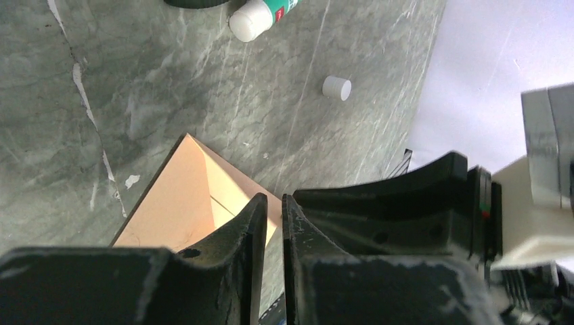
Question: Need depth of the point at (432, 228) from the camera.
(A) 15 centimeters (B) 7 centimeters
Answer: A

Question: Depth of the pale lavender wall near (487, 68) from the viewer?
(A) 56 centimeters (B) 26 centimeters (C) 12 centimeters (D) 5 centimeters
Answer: A

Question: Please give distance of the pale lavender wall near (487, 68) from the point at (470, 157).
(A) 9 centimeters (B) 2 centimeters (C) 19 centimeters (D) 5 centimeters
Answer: C

